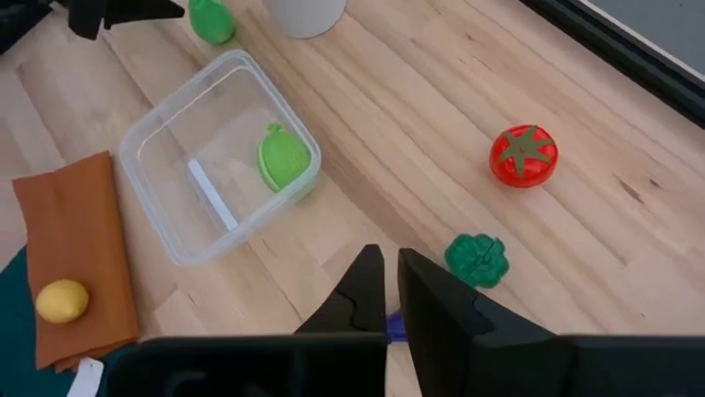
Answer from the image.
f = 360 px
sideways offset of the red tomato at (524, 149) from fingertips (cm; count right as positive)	13.5
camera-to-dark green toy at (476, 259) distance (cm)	28.2
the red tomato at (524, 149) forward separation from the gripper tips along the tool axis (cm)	20.0
